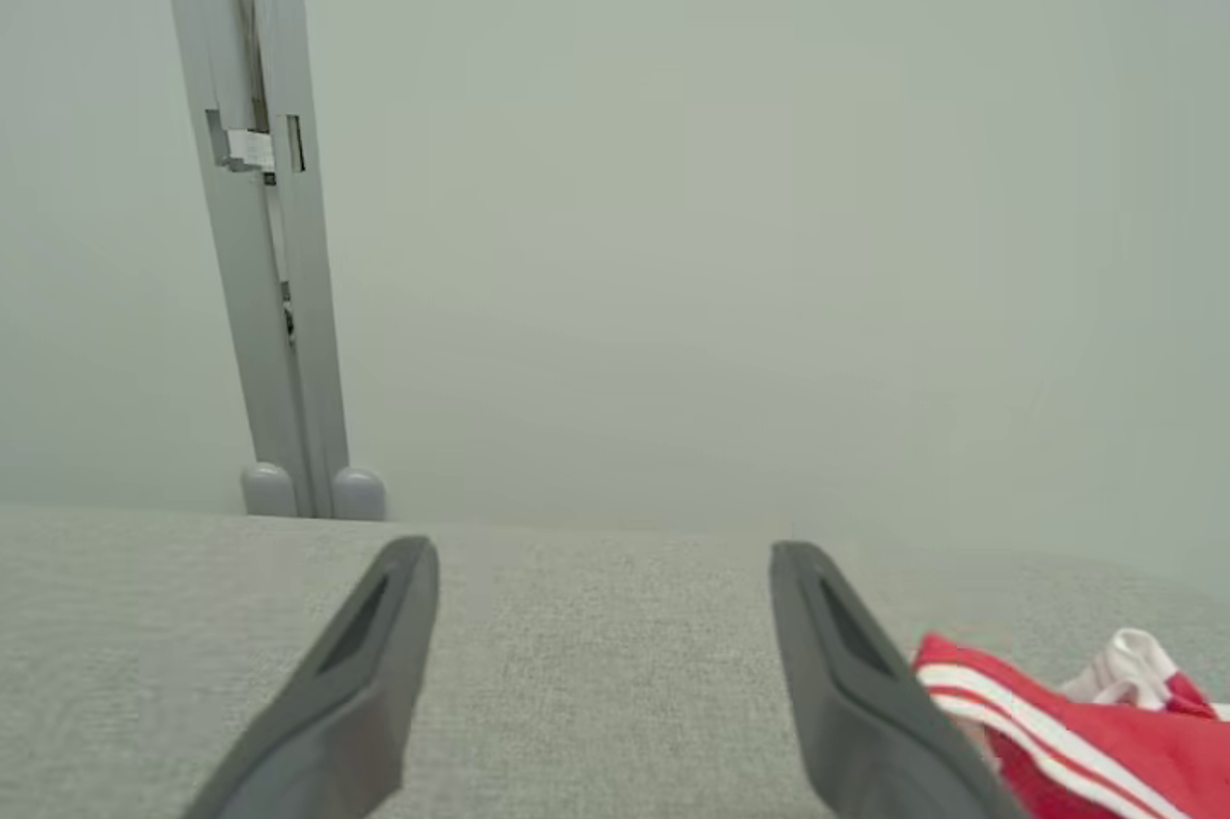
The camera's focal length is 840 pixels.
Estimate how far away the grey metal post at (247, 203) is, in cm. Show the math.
Real span ≈ 8.2 cm
Edge pixels: (206, 209), (321, 193)
Apparent span = √((321 - 206)² + (209 - 193)²) = 116 px
Distance from the camera = focal length × real span / apparent span = 840 × 8.2 / 116 = 59.4 cm
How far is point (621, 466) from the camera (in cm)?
68.6
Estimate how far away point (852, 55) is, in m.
0.543
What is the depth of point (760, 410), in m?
0.664
